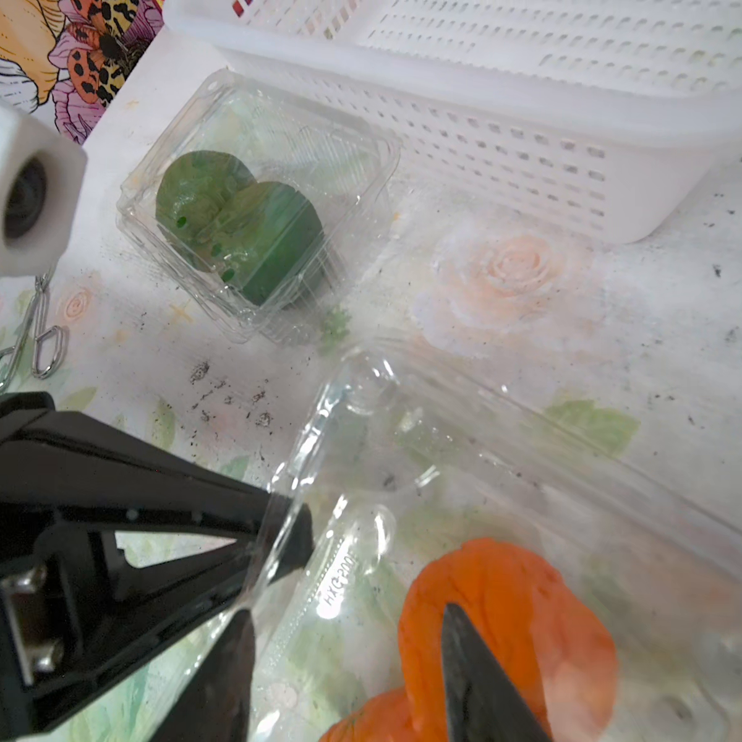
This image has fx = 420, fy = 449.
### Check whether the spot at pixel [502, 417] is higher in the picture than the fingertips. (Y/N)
Y

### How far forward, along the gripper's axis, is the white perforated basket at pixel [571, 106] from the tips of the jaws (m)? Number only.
0.092

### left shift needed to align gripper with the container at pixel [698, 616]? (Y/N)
N

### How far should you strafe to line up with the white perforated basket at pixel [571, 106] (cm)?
right 7.0

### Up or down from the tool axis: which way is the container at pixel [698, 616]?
down

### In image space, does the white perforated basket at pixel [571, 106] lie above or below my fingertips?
above

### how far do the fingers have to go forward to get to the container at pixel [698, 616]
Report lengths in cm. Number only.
4.2

